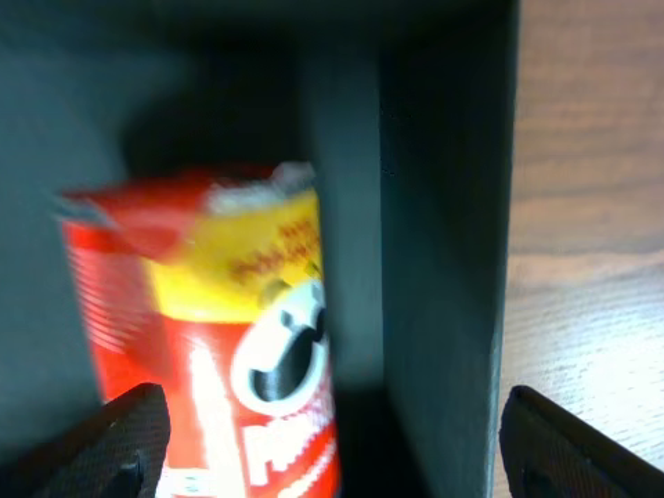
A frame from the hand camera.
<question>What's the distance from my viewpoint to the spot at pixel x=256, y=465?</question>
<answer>12.3 cm</answer>
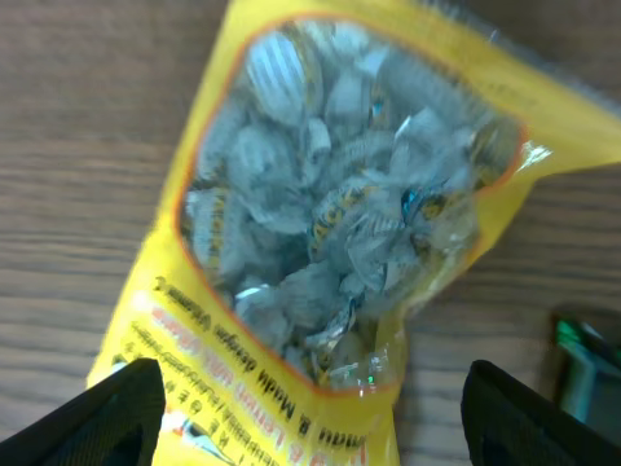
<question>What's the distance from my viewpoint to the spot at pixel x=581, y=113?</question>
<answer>12.2 cm</answer>
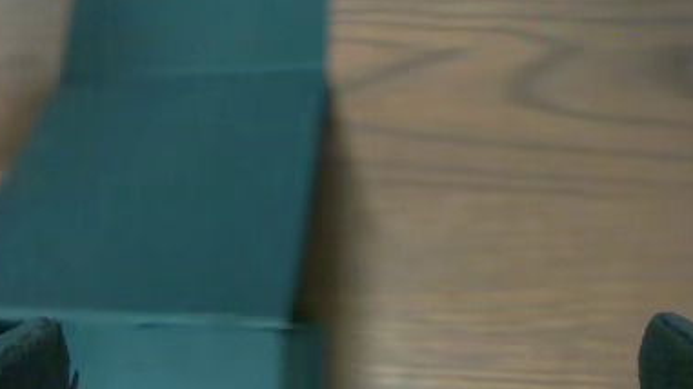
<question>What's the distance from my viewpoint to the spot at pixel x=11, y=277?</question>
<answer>32.3 cm</answer>
